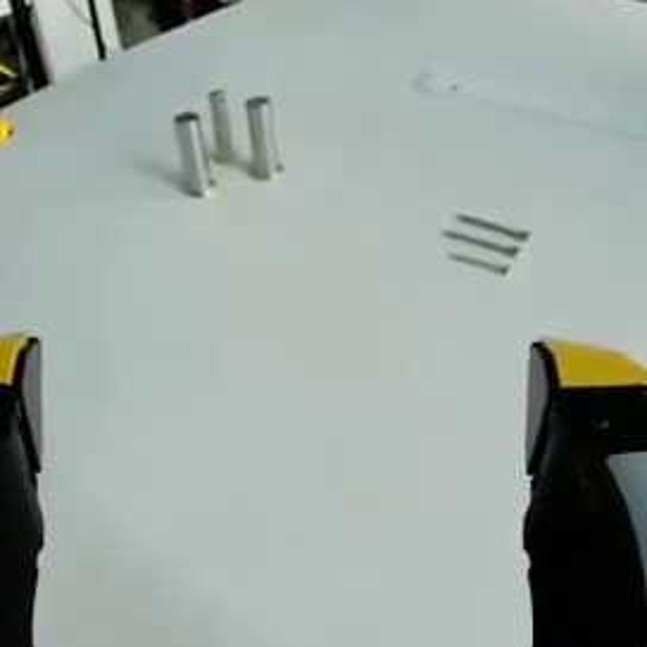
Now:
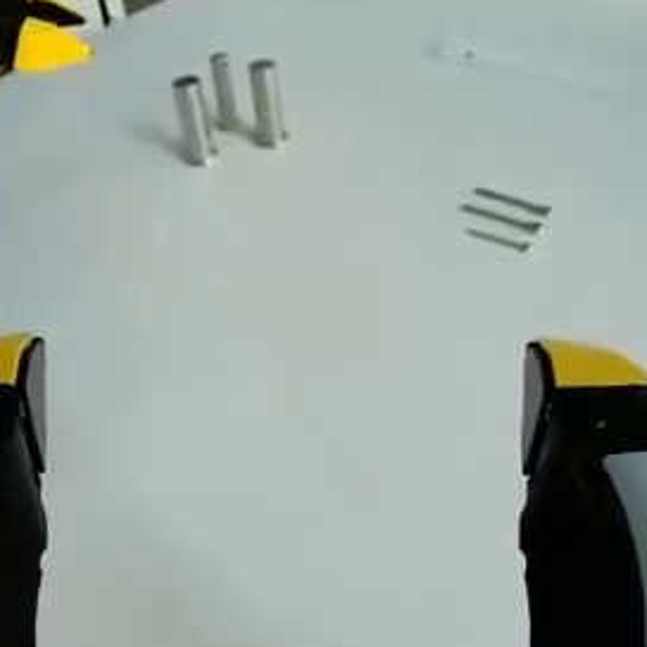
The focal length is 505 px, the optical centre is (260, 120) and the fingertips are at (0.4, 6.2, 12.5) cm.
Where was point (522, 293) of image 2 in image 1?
[503, 314]
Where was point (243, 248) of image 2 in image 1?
[240, 274]
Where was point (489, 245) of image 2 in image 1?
[471, 269]
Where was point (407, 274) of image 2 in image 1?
[394, 297]
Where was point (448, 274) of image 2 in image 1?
[432, 296]
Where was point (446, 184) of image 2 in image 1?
[429, 211]
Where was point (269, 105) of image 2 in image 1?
[265, 139]
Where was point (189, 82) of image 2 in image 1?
[188, 117]
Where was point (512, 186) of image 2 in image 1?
[494, 213]
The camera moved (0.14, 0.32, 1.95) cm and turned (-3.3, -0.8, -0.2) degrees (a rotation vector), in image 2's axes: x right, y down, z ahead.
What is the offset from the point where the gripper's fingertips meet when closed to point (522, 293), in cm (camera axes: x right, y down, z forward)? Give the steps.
In image 1: (503, 314)
Lens distortion: too large to triangulate
Estimated depth: about 23.0 cm
Right of the camera: about 13.8 cm
Down from the camera: about 9.2 cm
Offset = (right, down, depth) - fingertips = (13.8, 9.2, 23.0) - (0.4, 6.2, 12.5) = (13.4, 3.0, 10.5) cm
If I closed now, would that point be between the fingertips? no
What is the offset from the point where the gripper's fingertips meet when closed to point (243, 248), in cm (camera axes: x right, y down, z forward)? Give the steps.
In image 1: (240, 274)
Lens distortion: small
With the camera's turn undone = (240, 274) rotated by (3.3, 0.8, 0.2) degrees = (247, 243)
Parallax in y = 243 - 248 = -5 px, too small to triangulate
Estimated depth: about 29.0 cm
Right of the camera: about -1.0 cm
Down from the camera: about 7.6 cm
Offset = (right, down, depth) - fingertips = (-1.0, 7.6, 29.0) - (0.4, 6.2, 12.5) = (-1.4, 1.4, 16.5) cm
If I closed now, would that point be between the fingertips? no
